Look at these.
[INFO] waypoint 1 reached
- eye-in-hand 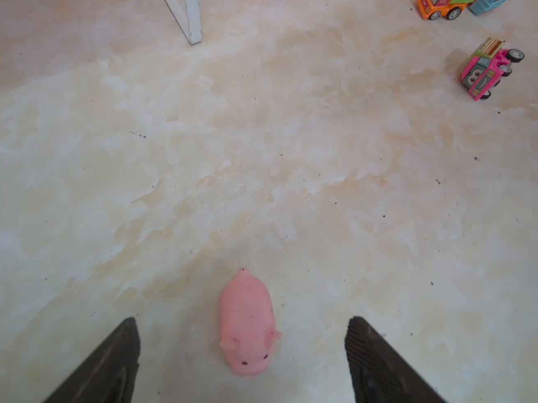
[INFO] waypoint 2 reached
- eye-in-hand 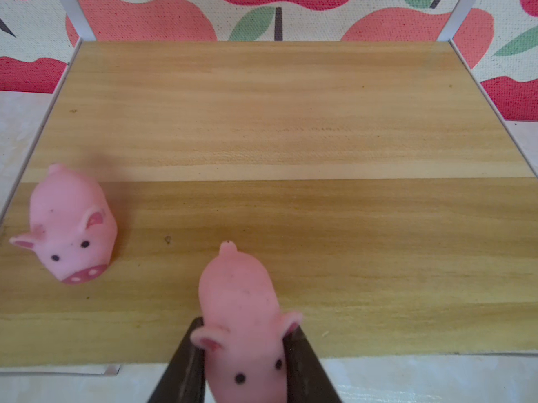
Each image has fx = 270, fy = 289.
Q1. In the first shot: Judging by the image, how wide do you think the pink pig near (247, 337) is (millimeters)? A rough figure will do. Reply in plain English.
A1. A gripper closing on the pink pig near (247, 337) needs an opening of about 30 mm.

